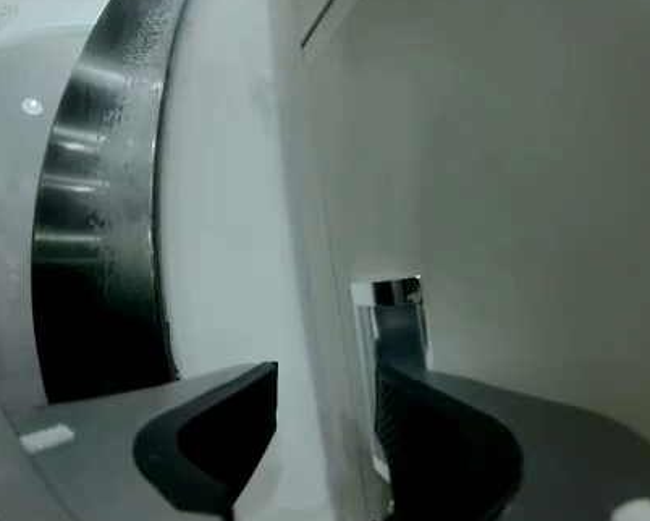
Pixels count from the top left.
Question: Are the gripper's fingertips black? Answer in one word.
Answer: Yes

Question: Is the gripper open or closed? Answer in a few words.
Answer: It is open.

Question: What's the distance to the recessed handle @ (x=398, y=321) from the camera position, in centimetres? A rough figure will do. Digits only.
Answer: 11

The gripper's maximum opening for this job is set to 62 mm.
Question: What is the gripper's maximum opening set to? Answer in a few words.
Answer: 62 mm

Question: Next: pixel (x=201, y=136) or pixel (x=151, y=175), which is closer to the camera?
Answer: pixel (x=151, y=175)

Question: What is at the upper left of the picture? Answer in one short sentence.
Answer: It is a curved, shiny metal band with smudges or droplets on it.

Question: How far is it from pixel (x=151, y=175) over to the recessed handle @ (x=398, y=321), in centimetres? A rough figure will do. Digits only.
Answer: 16

